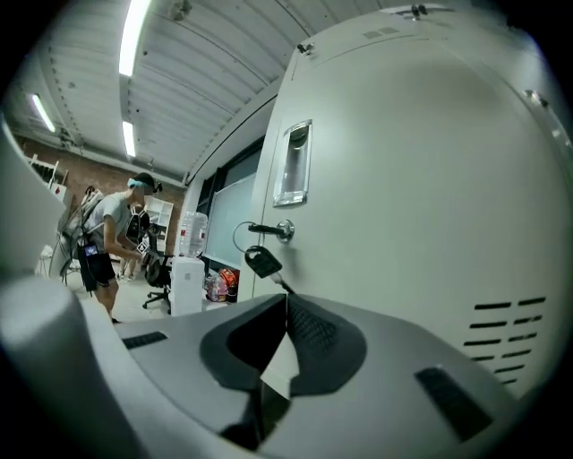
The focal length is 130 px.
- At what distance from the camera does point [222, 116] appear? (in meters) Roughly is fine. Leave out the unit.
= 1.6
- Give the depth of point [201, 302] relative to the camera. (in meters) Roughly is fine. Leave out the unit.
= 1.1
- At what distance from the camera does the dark fob appear? (in meters) Roughly is fine. Leave out the unit. If it isn't there, say 'none'.
= 0.1
